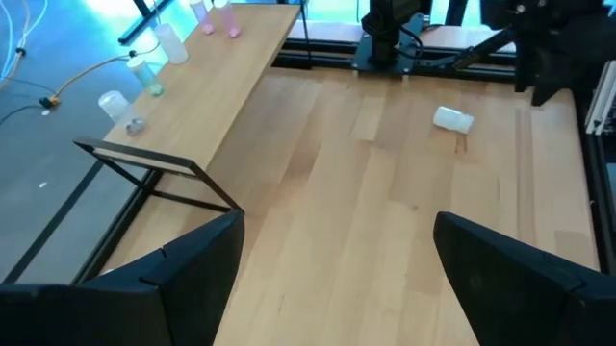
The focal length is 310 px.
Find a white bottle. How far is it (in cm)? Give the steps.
Pixel: (452, 119)
Opposite edges: (435, 114), (471, 126)
Apparent size = sqrt((471 - 435)^2 + (126 - 114)^2) = 38 px
Real size ≈ 6.3 cm
Distance from the camera = focal length * real size / apparent size = 310 * 6.3 / 38 = 51.4 cm
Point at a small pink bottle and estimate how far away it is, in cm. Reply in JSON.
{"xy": [229, 17], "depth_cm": 57.4}
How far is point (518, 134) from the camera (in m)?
0.539
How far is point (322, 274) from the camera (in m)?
0.457
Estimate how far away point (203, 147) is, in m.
0.431
